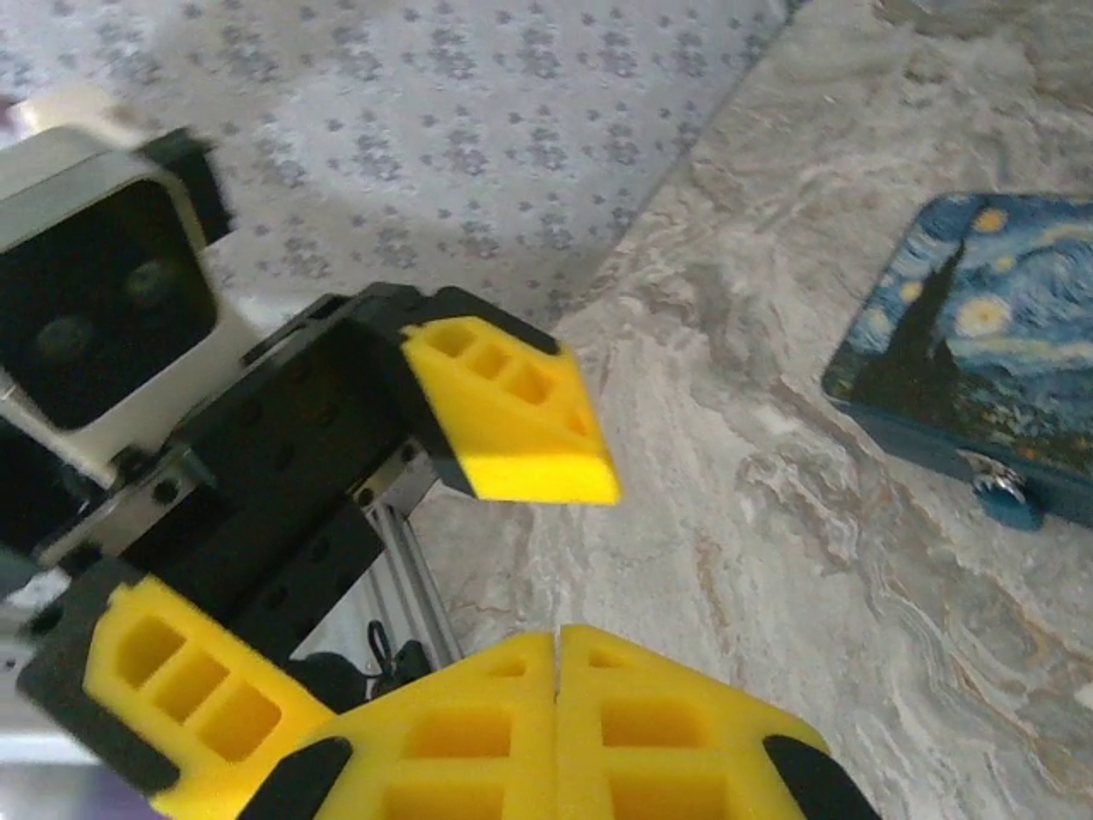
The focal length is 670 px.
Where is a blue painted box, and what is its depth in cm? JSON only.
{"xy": [974, 359], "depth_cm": 30.1}
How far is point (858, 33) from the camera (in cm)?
57.2
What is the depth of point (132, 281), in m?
0.130
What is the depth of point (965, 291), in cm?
31.9
